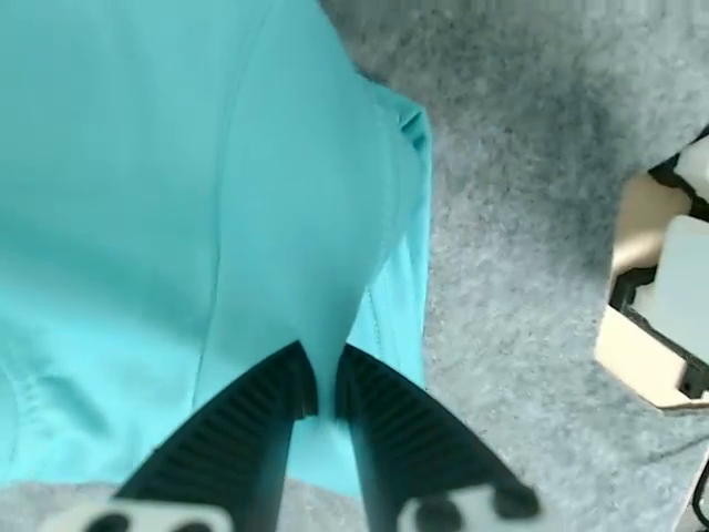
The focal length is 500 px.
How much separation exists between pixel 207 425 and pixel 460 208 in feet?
0.382

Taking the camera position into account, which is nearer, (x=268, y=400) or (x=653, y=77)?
(x=268, y=400)

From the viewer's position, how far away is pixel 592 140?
182mm

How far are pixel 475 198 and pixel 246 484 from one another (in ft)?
0.418

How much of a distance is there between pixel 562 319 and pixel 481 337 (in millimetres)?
38

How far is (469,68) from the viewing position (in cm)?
15.6

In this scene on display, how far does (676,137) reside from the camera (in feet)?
0.623

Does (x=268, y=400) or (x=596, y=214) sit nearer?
(x=268, y=400)

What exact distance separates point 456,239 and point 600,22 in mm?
83

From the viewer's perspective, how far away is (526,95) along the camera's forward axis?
16.6cm

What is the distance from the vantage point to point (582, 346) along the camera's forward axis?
8.99 inches

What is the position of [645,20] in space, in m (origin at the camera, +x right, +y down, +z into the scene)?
(0.098, -0.078, 0.165)

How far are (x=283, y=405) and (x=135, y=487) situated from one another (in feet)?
0.110

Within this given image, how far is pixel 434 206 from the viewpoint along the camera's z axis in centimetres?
17.5

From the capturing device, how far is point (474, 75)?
0.157 metres

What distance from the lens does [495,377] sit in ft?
0.731

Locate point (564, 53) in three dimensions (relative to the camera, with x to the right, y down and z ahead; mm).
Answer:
(71, -67, 163)

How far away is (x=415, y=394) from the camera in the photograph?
0.109 m

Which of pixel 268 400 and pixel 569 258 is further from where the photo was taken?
pixel 569 258

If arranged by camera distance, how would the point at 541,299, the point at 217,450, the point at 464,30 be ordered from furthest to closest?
the point at 541,299, the point at 464,30, the point at 217,450

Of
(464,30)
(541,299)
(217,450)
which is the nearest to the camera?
(217,450)

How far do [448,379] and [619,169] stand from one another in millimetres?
107

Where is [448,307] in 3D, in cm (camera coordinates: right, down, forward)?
(4.0, 1.8, 19.7)
